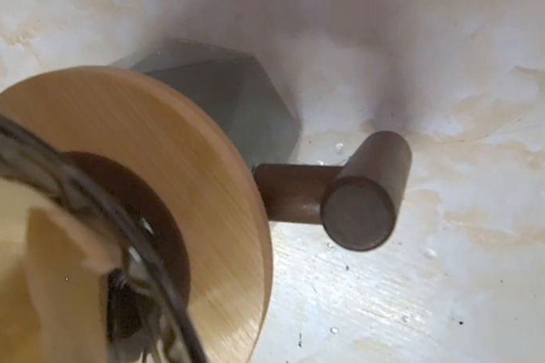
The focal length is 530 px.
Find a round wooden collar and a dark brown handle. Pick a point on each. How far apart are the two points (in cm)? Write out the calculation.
Round wooden collar: at (94, 109), depth ≈ 13.9 cm
Dark brown handle: at (348, 199), depth ≈ 13.8 cm
Gap across the image ≈ 6.9 cm
Depth gap = 13.9 - 13.8 = 0.1 cm
Total distance = √(gap across the image² + depth gap²) = √(6.9² + 0.1²) = 6.9 cm
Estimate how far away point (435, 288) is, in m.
0.228
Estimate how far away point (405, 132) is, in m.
0.217
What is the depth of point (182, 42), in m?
0.238
